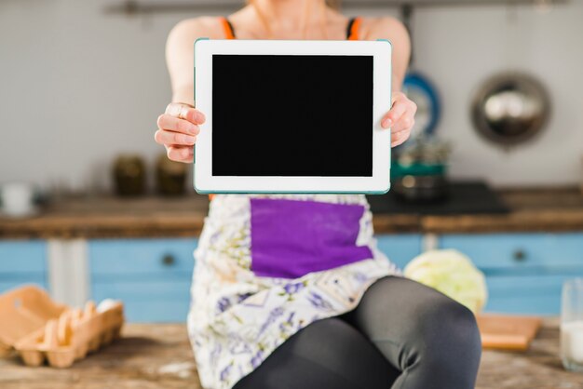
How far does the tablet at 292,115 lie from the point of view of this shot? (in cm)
175 cm
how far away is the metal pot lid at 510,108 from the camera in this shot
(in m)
3.50 m
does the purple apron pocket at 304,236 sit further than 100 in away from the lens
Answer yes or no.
No
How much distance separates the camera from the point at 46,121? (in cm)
359 cm
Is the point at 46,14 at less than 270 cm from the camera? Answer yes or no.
No
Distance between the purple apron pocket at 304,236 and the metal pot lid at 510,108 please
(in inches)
64 in
